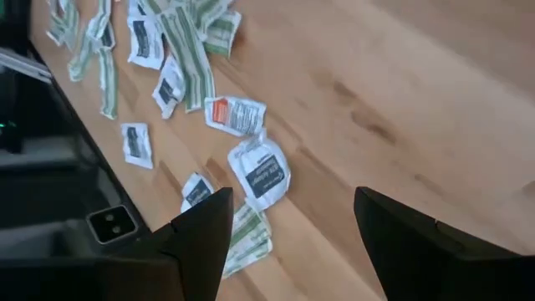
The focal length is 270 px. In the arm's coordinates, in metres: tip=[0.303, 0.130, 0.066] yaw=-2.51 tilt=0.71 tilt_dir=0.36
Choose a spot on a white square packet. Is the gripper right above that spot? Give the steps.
White square packet: at (136, 150)
Going straight down, the gripper lands at: (366, 164)
Gap right in the picture ≈ -0.263 m
Gap up in the picture ≈ -0.019 m, ignoring height (the point only appears above the landing spot because of the viewpoint)
Picture right, in the arm's axes = (cos(yaw), sin(yaw)) = (cos(-2.51), sin(-2.51)) = (-0.807, -0.590)
Picture up, in the arm's axes = (-sin(yaw), cos(yaw)) = (0.590, -0.807)
Move = gap right × picture right + gap up × picture up = -0.263 × (-0.807, -0.590) + (-0.019) × (0.590, -0.807) = (0.201, 0.171) m
Target = tip + move = (0.303, 0.130) + (0.201, 0.171) = (0.504, 0.301) m
Length of the move = √(0.201² + 0.171²) = 0.264 m
Lined up (within 0.02 m)? 0.264 ≥ 0.02, so no
